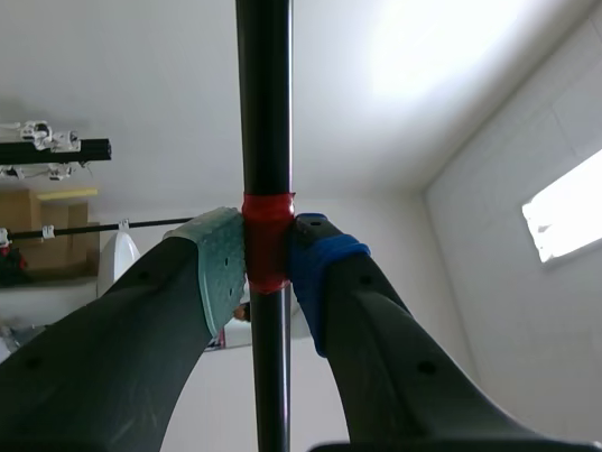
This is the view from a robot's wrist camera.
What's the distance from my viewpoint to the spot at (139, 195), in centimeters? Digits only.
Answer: 235.5
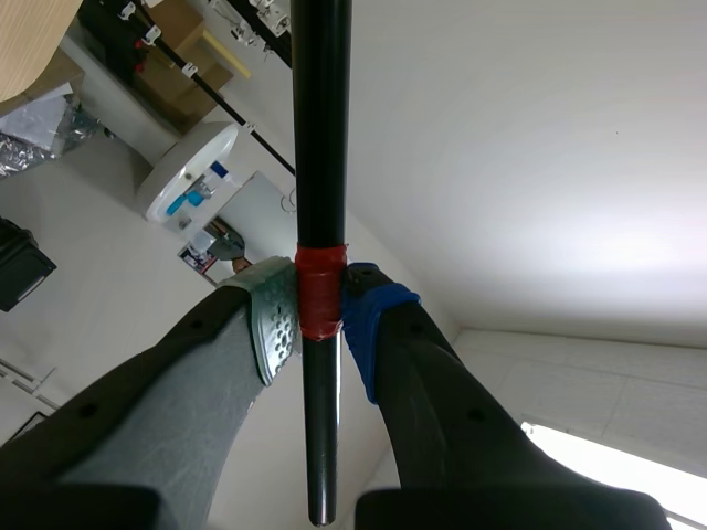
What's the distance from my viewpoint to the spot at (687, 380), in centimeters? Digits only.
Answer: 157.9
